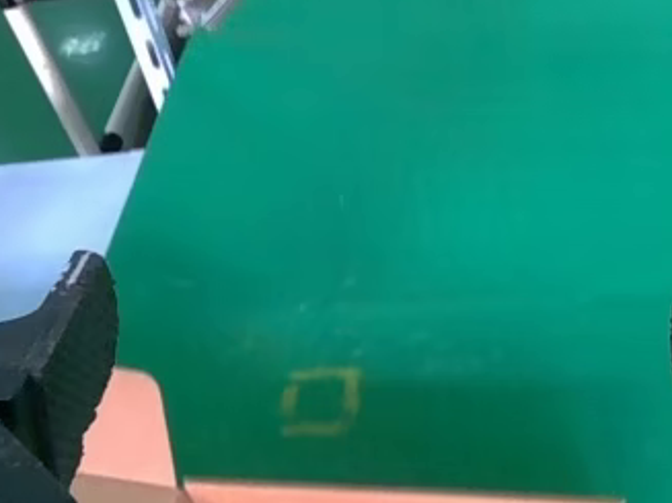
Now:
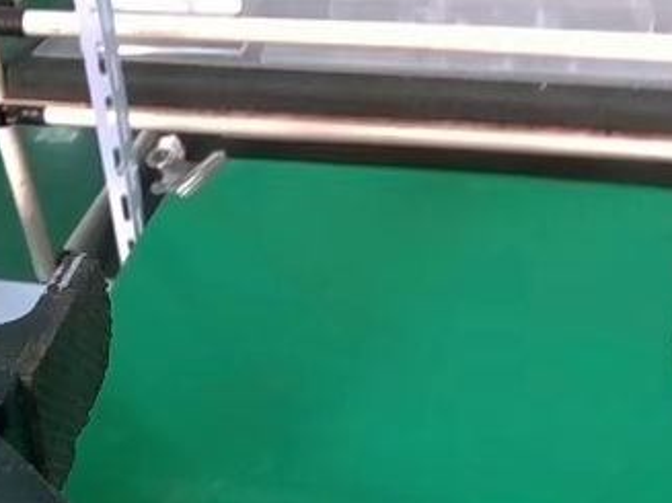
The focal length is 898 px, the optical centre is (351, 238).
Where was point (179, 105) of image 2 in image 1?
out of view
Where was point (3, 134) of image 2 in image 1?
[14, 16]
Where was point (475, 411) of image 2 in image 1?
[574, 187]
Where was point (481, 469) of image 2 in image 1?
[592, 245]
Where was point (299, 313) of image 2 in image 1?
[358, 121]
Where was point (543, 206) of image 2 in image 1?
out of view
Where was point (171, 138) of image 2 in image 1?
out of view
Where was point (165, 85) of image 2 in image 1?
out of view
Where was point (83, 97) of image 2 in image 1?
out of view
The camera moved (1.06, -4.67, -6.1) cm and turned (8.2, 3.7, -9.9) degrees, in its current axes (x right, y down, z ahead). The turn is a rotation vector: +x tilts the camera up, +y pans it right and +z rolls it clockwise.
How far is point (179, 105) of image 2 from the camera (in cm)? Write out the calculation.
Match in image 1: out of view, so can't triangulate
Estimated depth ≈ 100.4 cm
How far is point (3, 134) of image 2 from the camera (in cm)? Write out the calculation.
Match in image 1: (14, 16)
Lens distortion: small
Corrected for the turn = (14, 16) rotated by (-8.2, -3.7, 9.9) degrees = (-10, 85)
Shift in y = 85 - 134 = -49 px
Pixels from centre = 85 - 238 = -153 px
Depth = (focal length × move down - pixels from centre × move ahead) / shift = (898 × (-4.67) - (-153) × (-6.1)) / (-49) = (-4193.66 - 933.3) / (-49) = -5126.96 / (-49) = 104.6 cm
